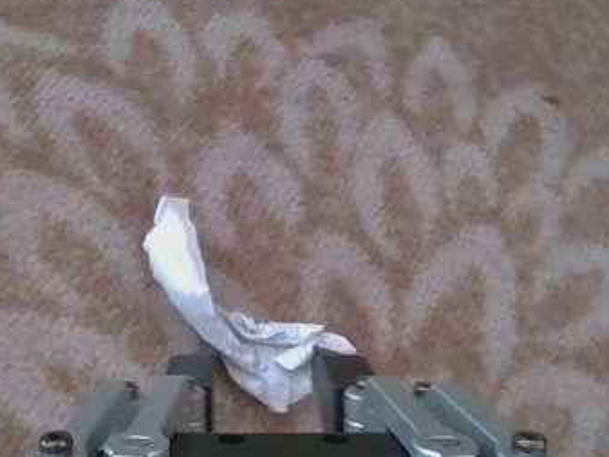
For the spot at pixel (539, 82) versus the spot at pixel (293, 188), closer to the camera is the spot at pixel (293, 188).
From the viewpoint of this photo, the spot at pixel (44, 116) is 24.9 centimeters away.
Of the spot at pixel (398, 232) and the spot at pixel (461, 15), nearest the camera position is the spot at pixel (398, 232).
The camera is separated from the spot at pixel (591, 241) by 30.5 centimeters.
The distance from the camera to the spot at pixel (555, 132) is 32.7 centimeters.
